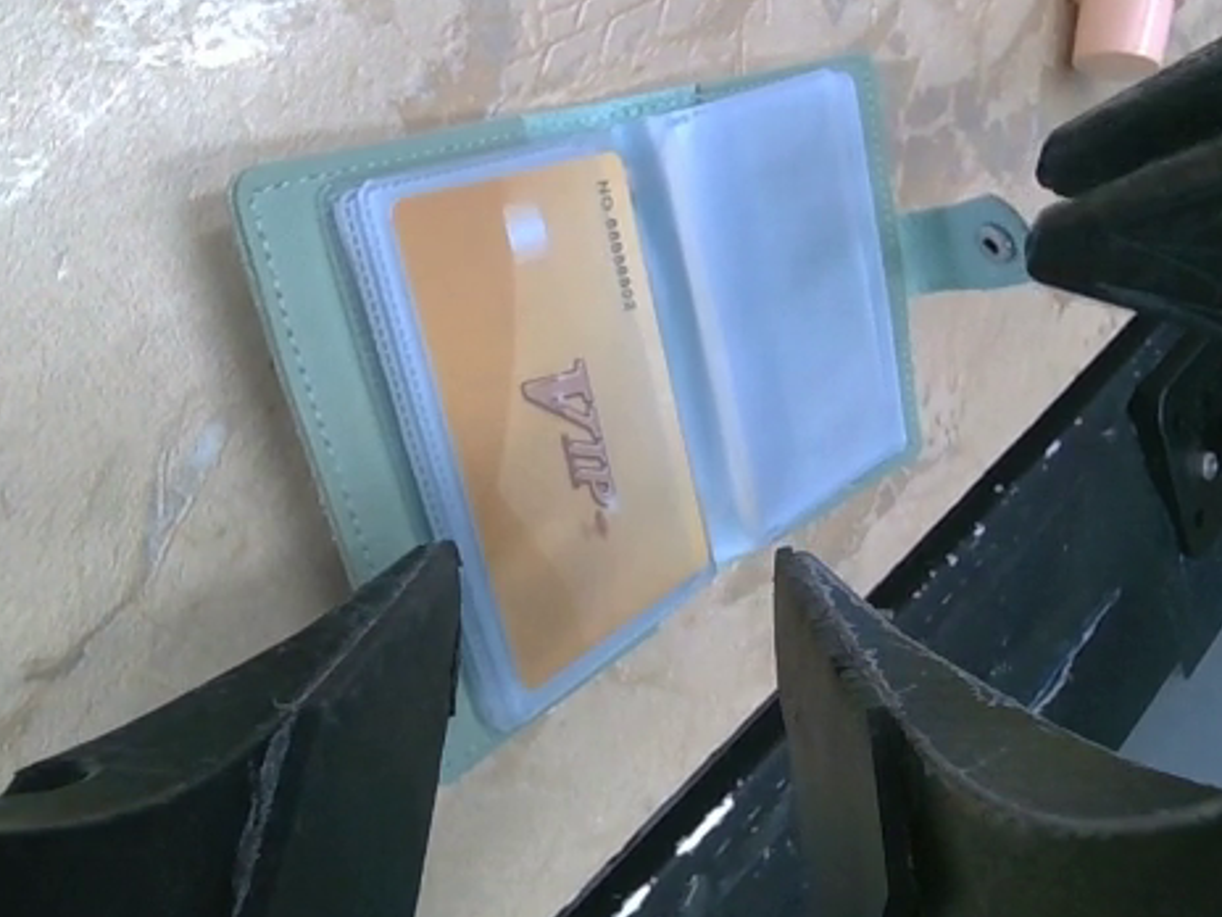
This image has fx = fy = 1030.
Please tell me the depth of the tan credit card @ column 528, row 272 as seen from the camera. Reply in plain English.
From the viewpoint of this photo, the tan credit card @ column 528, row 272 is 18.2 centimeters away.

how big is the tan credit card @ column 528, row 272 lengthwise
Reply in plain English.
Along its longest axis, the tan credit card @ column 528, row 272 measures 8.6 centimeters.

